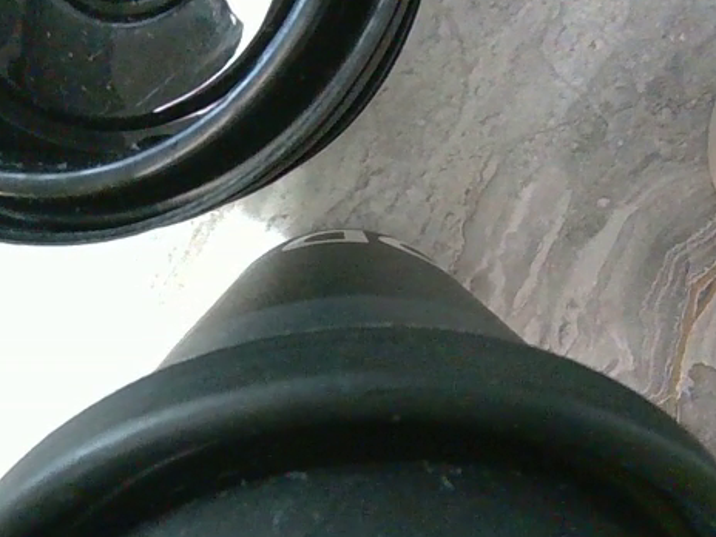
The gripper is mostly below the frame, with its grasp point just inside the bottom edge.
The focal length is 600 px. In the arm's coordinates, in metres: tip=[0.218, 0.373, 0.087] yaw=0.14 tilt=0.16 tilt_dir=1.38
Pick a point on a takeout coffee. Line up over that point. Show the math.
Takeout coffee: at (355, 534)
Where the gripper would land: (331, 344)
Gap right in the picture ≈ -0.001 m
Gap up in the picture ≈ 0.028 m, after correcting for the viewing angle (in raw pixels, the point is below the landing spot)
Picture right, in the arm's axes = (cos(yaw), sin(yaw)) = (cos(0.14), sin(0.14)) = (0.990, 0.140)
Picture up, in the arm's axes = (-sin(yaw), cos(yaw)) = (-0.140, 0.990)
Move = gap right · picture right + gap up · picture up = -0.001 · (0.990, 0.140) + 0.028 · (-0.140, 0.990) = (-0.005, 0.028) m
New position = tip + move = (0.218, 0.373) + (-0.005, 0.028) = (0.213, 0.401) m
Distance to move = √((-0.005)² + 0.028²) = 0.028 m
Lined up already (within 0.02 m)? 0.028 ≥ 0.02, so no
